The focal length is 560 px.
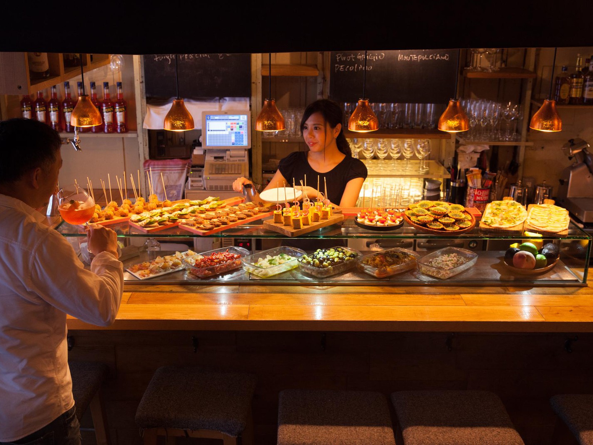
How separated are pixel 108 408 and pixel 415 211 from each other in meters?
1.83

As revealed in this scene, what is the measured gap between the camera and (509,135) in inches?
194

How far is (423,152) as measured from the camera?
16.2 feet

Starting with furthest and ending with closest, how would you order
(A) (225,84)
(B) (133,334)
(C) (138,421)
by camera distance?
1. (A) (225,84)
2. (B) (133,334)
3. (C) (138,421)

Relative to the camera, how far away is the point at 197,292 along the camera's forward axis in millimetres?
2606

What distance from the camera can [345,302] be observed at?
2523 mm

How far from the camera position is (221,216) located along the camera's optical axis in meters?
2.79

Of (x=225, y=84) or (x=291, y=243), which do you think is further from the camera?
(x=225, y=84)

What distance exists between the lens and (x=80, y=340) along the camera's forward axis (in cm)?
264

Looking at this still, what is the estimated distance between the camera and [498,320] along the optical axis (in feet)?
7.86

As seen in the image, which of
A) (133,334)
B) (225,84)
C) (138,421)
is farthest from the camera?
(225,84)

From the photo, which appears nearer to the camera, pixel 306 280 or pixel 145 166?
pixel 306 280

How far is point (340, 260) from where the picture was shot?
2714 millimetres

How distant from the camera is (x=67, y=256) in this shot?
1698mm

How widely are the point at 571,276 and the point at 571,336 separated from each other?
0.98ft

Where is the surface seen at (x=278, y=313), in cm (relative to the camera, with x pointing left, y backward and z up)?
(8, -242, -40)

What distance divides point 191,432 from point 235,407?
20 cm

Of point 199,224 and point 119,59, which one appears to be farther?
point 119,59

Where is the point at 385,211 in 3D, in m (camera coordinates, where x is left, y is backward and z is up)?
(-0.47, -2.93, 0.06)

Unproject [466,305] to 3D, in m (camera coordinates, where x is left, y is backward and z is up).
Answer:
(-0.77, -2.51, -0.38)

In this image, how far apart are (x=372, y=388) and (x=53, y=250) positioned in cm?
169

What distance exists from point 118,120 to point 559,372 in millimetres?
4044

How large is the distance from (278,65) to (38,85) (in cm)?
277
